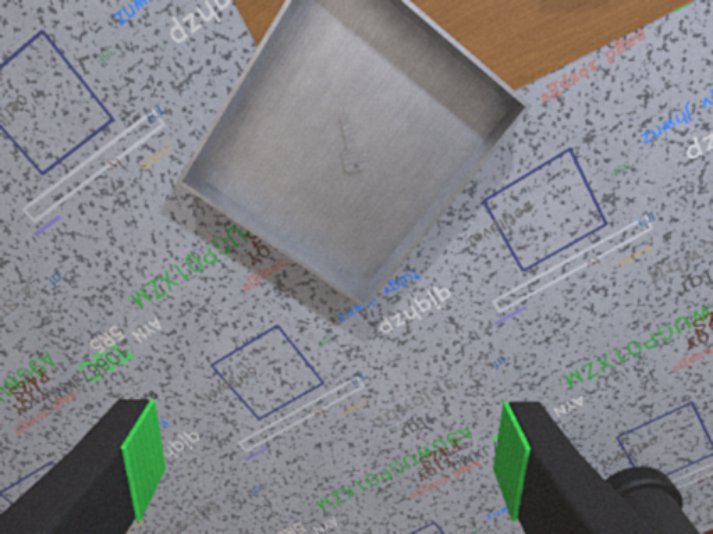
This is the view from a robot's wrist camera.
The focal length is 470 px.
- sensor-to-tray at [394, 116] distance (centimeters): 39.4
- 3D dist the spot at pixel [320, 262] to the tray at [394, 116] (centimeters): 14.3
- lens-to-spot at pixel [319, 335] distance (centimeters): 47.2
